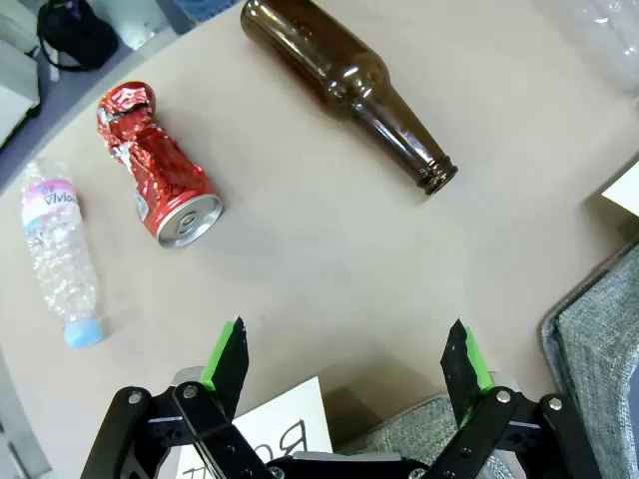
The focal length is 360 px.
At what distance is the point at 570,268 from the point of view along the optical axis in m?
0.216

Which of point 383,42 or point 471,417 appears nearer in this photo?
point 471,417

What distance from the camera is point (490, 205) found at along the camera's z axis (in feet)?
0.754

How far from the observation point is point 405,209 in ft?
0.786

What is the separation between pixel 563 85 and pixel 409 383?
26.1 centimetres

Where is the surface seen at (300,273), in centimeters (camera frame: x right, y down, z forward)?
(-1.3, 2.0, 24.8)

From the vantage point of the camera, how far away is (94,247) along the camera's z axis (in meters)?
0.281

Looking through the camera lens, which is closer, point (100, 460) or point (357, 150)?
point (100, 460)

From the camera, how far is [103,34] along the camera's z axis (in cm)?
115.2

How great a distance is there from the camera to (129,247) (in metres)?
0.274

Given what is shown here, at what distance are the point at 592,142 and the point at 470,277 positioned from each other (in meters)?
0.152

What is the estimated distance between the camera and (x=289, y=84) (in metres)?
0.263

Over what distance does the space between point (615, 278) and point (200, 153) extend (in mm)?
315

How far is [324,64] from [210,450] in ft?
0.693

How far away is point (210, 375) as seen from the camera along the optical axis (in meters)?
0.104

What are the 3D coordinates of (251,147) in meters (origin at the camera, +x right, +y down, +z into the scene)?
(-0.051, -0.073, 0.263)

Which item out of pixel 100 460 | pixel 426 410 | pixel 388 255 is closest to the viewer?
pixel 100 460
